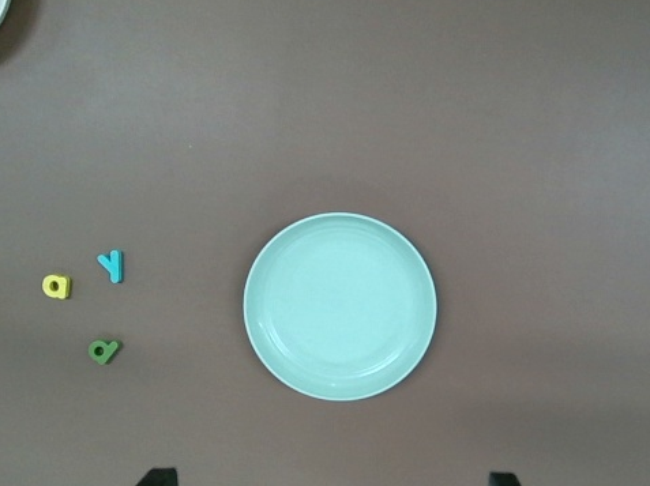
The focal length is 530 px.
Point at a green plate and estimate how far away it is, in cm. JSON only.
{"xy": [338, 308], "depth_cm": 56.3}
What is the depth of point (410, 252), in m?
0.53
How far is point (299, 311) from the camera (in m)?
0.56
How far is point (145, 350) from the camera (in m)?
0.58
